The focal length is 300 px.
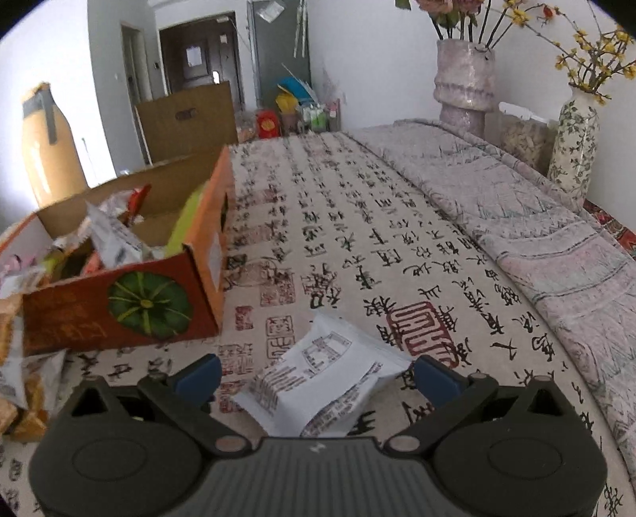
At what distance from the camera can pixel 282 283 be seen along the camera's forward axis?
0.731 feet

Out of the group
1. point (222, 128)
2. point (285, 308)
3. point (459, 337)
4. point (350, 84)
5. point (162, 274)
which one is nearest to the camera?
point (162, 274)

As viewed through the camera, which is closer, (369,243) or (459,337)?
(459,337)

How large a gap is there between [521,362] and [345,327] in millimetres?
117

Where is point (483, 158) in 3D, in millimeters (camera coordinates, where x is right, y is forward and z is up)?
(269, 397, 211)

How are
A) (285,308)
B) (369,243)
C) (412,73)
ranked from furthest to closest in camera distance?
(412,73), (369,243), (285,308)

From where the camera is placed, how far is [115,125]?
2064 millimetres

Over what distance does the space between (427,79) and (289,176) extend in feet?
2.367

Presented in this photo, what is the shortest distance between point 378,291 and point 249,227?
0.155 m

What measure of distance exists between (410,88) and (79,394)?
45.10 inches

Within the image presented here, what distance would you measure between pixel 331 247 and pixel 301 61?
9.677 feet

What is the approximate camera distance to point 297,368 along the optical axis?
5.67 inches

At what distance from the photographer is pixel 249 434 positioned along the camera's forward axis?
5.31 inches

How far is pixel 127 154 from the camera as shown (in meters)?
2.378

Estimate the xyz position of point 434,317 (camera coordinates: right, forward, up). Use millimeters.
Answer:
(76, 186, -20)

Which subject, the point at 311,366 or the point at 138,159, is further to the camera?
the point at 138,159

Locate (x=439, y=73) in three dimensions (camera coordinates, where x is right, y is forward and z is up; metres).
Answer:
(0.243, 0.446, 0.432)

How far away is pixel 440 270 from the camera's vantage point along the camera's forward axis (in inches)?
8.78

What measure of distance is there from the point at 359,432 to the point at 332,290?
0.106 metres

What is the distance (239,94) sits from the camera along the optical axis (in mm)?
3687

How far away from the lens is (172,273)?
0.473ft

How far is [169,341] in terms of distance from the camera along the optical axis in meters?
0.181

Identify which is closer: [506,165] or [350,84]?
[506,165]
